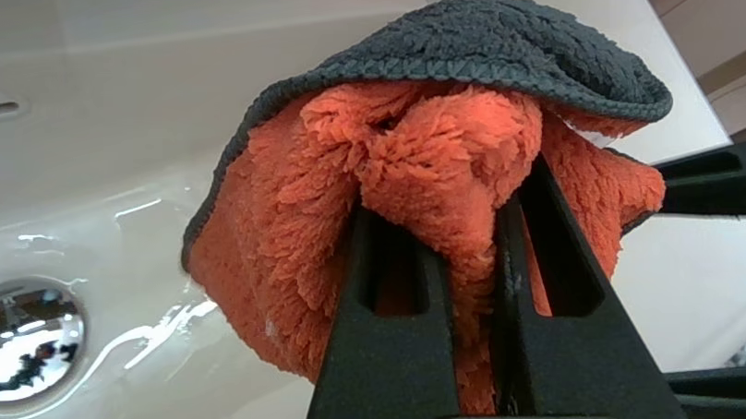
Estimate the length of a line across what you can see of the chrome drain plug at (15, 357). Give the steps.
Real size ≈ 7.2 cm
Edges: (9, 283), (20, 401)
Size in pixels = √((20 − 9)² + (401 − 283)²) = 119 px
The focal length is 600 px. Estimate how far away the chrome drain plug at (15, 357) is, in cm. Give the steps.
Distance from the camera = focal length × real size ÷ size in pixels = 600 × 7.2 ÷ 119 = 36.3 cm
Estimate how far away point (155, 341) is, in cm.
39.8
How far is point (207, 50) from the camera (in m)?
0.38
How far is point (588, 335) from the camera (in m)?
0.08
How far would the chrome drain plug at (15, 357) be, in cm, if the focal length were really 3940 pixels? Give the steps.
Distance from the camera = focal length × real size ÷ size in pixels = 3940 × 7.2 ÷ 119 = 238.4 cm
